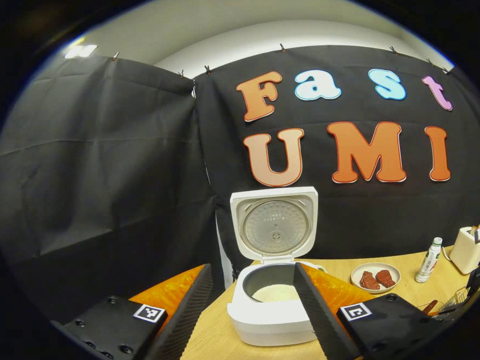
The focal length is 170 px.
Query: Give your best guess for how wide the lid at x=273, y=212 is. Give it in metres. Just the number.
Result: 0.23
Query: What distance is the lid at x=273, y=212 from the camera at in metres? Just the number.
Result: 0.46
